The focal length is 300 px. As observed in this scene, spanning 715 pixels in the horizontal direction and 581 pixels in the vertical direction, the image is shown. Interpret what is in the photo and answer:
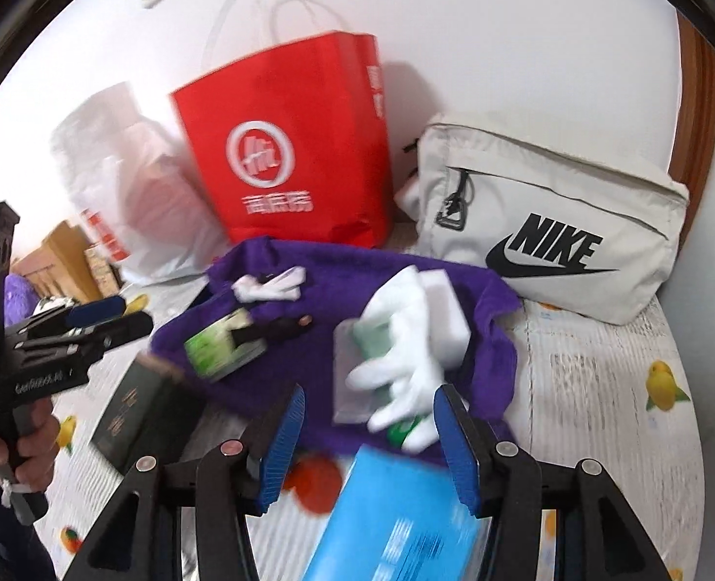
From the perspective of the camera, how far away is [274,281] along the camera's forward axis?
35.2 cm

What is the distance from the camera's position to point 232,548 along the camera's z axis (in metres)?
0.039

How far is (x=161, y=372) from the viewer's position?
227 mm

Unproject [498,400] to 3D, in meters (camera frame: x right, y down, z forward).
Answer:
(0.107, 0.082, 0.199)

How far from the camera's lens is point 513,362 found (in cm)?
22.3

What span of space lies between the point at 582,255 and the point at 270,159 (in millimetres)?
341

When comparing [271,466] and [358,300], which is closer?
[271,466]

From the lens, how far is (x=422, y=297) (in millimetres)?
220

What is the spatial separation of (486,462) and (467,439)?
1.1cm

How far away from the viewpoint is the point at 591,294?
0.806 ft

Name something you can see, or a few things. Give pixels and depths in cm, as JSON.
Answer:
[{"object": "red paper bag", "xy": [290, 157], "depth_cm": 29.7}, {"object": "beige Nike bag", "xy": [549, 225], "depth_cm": 24.0}, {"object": "knotted white cloth", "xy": [267, 284], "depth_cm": 34.7}, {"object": "white glove", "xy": [402, 366], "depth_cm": 19.9}, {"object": "green tissue pack", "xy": [221, 345], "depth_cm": 27.7}, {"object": "purple cloth", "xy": [363, 274], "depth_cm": 35.2}]

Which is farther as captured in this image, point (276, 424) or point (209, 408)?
point (209, 408)

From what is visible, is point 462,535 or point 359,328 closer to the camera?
point 462,535

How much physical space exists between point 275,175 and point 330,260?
0.123 m

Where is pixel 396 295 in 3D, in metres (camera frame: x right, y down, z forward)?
(0.030, 0.004, 0.231)

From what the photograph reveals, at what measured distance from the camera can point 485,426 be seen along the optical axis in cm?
8.2

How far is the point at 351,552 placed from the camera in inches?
4.73

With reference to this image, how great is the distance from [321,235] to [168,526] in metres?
0.341
